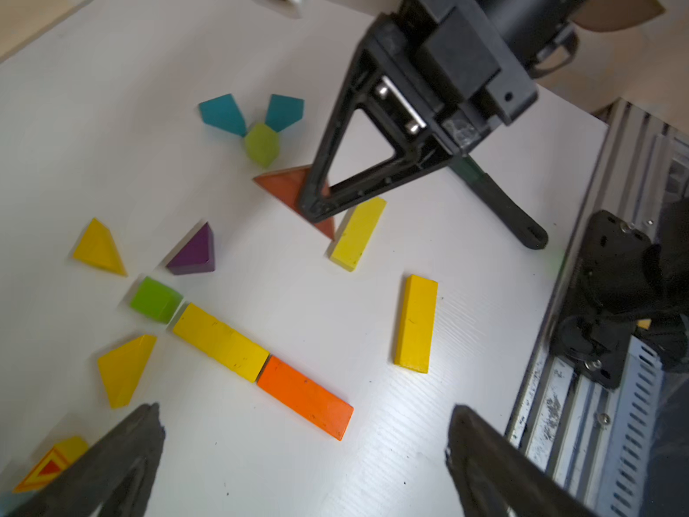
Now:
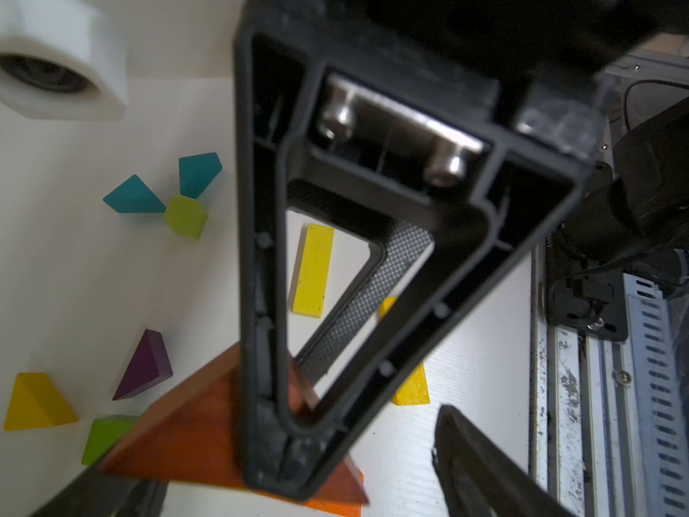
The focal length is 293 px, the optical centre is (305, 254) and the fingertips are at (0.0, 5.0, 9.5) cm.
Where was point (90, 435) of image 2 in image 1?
[140, 288]
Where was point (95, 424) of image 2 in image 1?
[146, 281]
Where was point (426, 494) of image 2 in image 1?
[400, 447]
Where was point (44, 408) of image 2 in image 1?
[108, 252]
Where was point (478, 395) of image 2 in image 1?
[469, 383]
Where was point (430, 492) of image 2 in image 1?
[404, 446]
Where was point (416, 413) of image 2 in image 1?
[411, 380]
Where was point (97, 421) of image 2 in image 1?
[149, 278]
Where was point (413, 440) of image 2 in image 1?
[402, 400]
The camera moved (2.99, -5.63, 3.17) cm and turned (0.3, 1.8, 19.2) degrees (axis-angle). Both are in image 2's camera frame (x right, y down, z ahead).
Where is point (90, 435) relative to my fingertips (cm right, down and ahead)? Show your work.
In image 1: (140, 288)
Lens distortion: small, but non-square pixels can throw off triangulation
Depth by eye ≈ 23.3 cm
Right of the camera ≈ -17.0 cm
Down from the camera ≈ 13.5 cm
From the fingertips = (right, down, depth) − fingertips = (-17.0, 13.5, 23.3) − (0.0, 5.0, 9.5) = (-17.0, 8.5, 13.8) cm
Would the fingertips close on that exact spot? no
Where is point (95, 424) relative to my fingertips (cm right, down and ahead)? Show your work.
In image 1: (146, 281)
Lens distortion: small, but non-square pixels can throw off triangulation
Depth by eye ≈ 23.5 cm
Right of the camera ≈ -16.8 cm
Down from the camera ≈ 12.8 cm
From the fingertips = (right, down, depth) − fingertips = (-16.8, 12.8, 23.5) − (0.0, 5.0, 9.5) = (-16.8, 7.8, 14.0) cm
Would the fingertips close on that exact spot? no
